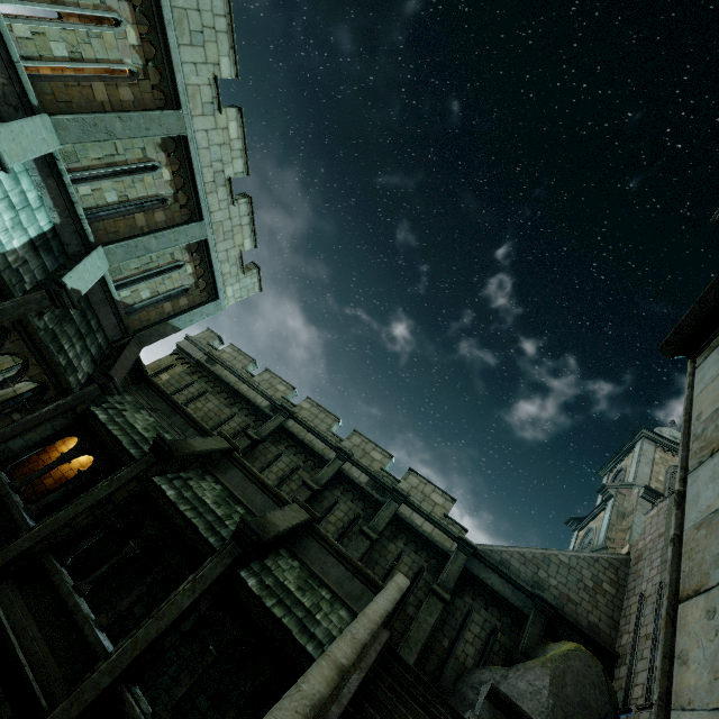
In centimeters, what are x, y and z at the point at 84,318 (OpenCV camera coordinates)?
(-820, -122, 1073)

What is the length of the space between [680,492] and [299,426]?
14.9 meters

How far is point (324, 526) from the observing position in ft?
43.7

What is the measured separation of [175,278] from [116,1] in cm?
717

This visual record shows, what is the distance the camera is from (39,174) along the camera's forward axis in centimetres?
885

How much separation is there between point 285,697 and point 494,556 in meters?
11.2

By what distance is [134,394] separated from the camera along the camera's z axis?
12781 millimetres

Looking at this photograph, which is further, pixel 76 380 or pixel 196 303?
pixel 196 303

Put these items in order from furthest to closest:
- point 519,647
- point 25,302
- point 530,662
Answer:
point 519,647, point 530,662, point 25,302

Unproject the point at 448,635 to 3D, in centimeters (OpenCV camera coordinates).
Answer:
(277, 855, 1114)

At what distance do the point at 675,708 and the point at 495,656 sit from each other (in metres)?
12.1

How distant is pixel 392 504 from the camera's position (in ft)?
45.5

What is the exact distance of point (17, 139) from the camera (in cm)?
755

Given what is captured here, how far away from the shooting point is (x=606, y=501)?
69.8 ft

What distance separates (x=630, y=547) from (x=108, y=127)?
22.0m

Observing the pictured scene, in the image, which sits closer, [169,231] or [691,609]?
[691,609]

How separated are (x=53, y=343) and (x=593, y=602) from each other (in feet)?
60.5

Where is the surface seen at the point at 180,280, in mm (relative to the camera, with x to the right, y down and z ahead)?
(-6561, -2900, 13164)

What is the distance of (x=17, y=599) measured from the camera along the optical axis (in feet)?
24.2

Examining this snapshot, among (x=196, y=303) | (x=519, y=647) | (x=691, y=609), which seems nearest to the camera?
(x=691, y=609)

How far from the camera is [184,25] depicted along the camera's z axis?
9.62 metres

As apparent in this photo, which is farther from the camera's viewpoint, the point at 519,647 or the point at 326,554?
the point at 519,647

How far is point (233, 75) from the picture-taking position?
36.7 ft
